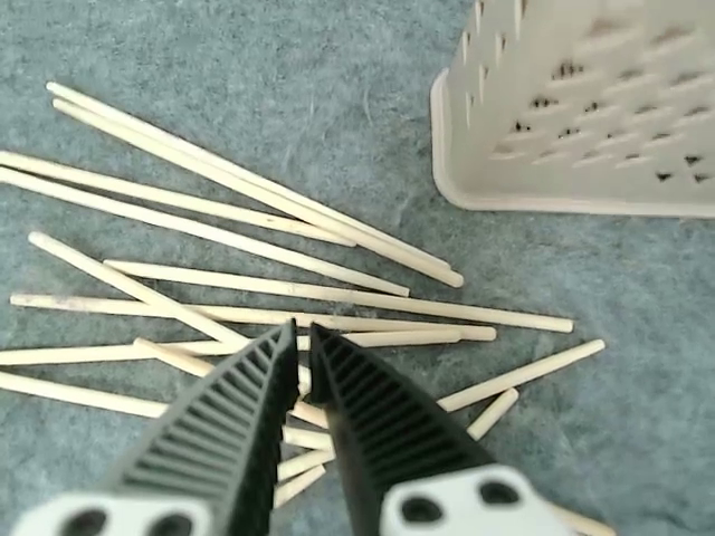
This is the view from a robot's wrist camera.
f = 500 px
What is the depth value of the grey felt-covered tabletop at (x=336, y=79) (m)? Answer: 0.24 meters
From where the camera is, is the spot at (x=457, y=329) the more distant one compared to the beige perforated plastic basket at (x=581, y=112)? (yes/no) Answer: yes
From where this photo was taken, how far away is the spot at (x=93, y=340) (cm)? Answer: 20 centimeters
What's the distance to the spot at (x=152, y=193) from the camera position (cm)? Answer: 22 centimeters
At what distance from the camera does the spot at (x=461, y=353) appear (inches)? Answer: 8 inches
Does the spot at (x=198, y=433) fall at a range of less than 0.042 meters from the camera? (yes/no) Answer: no
